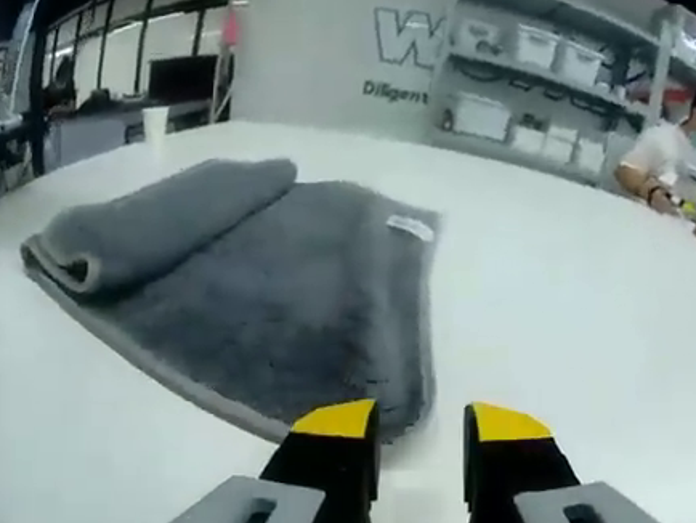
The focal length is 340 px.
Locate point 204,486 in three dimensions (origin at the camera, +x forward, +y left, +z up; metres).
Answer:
(0.113, 0.067, -0.095)

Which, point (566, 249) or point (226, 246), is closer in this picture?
point (226, 246)

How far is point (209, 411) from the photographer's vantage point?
149 millimetres

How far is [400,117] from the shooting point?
2.52 m

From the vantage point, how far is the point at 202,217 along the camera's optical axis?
0.29 metres

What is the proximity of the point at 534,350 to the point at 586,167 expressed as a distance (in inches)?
95.63

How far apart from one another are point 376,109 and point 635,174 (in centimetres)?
204.1

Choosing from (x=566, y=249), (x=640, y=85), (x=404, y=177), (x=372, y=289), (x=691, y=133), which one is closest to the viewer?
(x=372, y=289)

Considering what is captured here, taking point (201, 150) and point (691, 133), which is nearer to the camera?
point (201, 150)

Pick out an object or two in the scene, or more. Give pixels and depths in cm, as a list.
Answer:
- white table (635, 331): 22.2 cm
- small white label (406, 225): 35.8 cm

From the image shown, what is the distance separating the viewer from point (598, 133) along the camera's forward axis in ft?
6.92

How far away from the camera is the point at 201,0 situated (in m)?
2.69

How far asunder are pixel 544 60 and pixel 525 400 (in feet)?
7.07

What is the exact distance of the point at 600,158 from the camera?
74.39 inches

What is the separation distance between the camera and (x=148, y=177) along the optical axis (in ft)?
1.53

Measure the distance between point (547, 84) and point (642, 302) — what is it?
2.61 meters

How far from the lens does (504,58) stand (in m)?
1.61

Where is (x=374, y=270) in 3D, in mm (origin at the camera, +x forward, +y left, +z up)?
(267, -21, -7)
